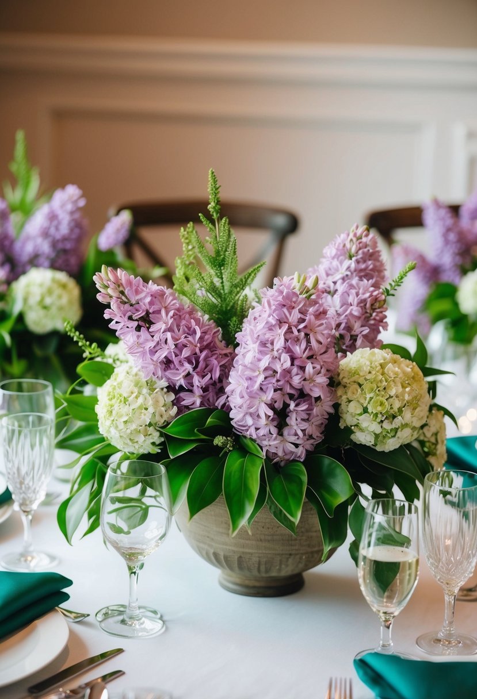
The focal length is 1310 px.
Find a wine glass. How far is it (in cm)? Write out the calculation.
Location: (133, 537)
Edge pixels: (130, 637), (136, 460)
Span in the image = √((136 - 130)² + (637 - 460)²) = 177 px
Real span ≈ 18.4 cm
Distance = focal length × real span / span in the image = 1310 × 18.4 / 177 = 136.2 cm
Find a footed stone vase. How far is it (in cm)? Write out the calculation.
Location: (255, 549)
Edge pixels: (182, 533), (320, 562)
Span in the image = √((320 - 182)² + (562 - 533)²) = 141 px
Real span ≈ 15.5 cm
Distance = focal length × real span / span in the image = 1310 × 15.5 / 141 = 144.0 cm
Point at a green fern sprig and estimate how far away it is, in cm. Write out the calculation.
Location: (214, 269)
Edge pixels: (210, 171), (228, 343)
Span in the image = √((228 - 210)² + (343 - 171)²) = 173 px
Real span ≈ 19.4 cm
Distance = focal length × real span / span in the image = 1310 × 19.4 / 173 = 146.9 cm
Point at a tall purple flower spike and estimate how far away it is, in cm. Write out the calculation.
Location: (285, 372)
Edge pixels: (276, 460), (292, 278)
Span in the image = √((292 - 276)² + (460 - 278)²) = 183 px
Real span ≈ 18.9 cm
Distance = focal length × real span / span in the image = 1310 × 18.9 / 183 = 135.3 cm
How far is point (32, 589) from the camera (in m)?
1.345
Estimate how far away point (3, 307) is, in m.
2.021
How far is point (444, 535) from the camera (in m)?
1.347
